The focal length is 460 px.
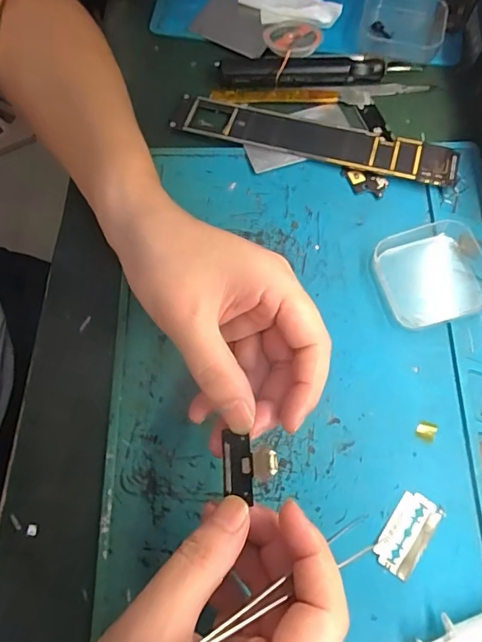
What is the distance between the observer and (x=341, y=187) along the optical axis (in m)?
0.318

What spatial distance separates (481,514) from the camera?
0.814 ft

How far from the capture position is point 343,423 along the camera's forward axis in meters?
0.269

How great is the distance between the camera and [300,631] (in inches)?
6.44

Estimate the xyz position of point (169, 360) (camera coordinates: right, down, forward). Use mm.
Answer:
(-45, 25, 284)

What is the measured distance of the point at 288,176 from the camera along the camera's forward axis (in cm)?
32.1

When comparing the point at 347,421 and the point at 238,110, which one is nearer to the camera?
the point at 347,421

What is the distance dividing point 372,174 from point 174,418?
0.690 feet

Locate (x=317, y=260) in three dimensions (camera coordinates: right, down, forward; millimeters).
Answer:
(51, -40, 303)

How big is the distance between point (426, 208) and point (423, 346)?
3.88 inches

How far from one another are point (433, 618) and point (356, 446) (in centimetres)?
9.0

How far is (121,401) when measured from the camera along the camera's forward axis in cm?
27.3

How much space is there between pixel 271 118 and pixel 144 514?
281 millimetres

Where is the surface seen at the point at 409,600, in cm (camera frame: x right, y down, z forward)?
(8.7, 14.5, 23.6)

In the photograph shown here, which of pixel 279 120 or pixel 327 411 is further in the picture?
pixel 279 120

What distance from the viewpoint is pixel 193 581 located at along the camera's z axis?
17.6 cm

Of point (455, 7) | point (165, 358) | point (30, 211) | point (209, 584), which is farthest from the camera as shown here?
point (30, 211)

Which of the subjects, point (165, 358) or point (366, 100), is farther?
point (366, 100)

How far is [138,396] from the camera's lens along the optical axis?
27.4cm

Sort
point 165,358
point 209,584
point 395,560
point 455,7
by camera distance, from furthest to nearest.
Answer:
point 455,7 → point 165,358 → point 395,560 → point 209,584

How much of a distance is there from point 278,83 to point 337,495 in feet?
0.954

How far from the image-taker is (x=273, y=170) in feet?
1.050

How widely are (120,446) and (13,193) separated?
44.85 inches
